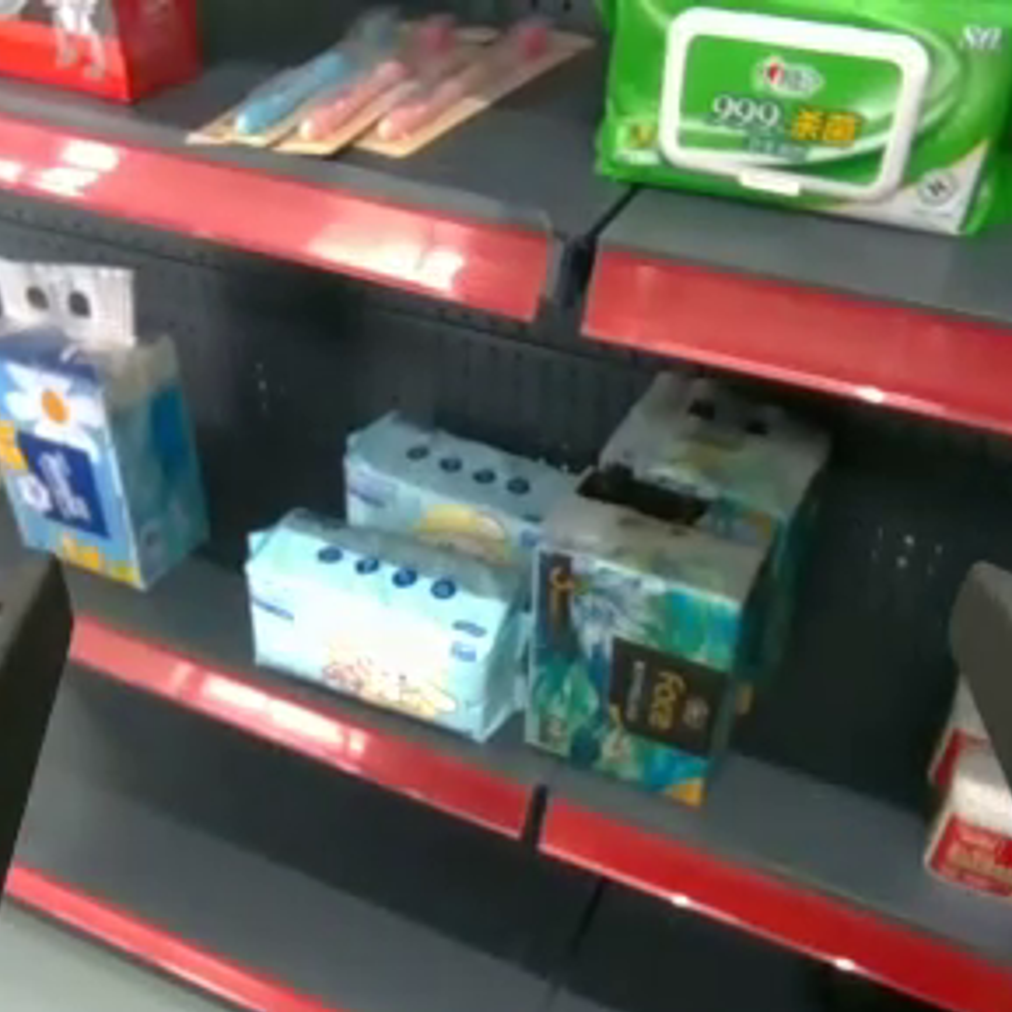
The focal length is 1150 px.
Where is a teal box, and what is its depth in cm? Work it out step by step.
Location: (383, 614)
Opposite edges: (247, 573), (519, 663)
Apparent span = √((519 - 247)² + (663 - 573)²) = 287 px
Actual span ≈ 22.2 cm
Distance from the camera = focal length × actual span / apparent span = 1150 × 22.2 / 287 = 89.0 cm
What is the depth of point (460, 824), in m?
1.324
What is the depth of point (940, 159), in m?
0.508
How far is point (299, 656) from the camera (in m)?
0.910
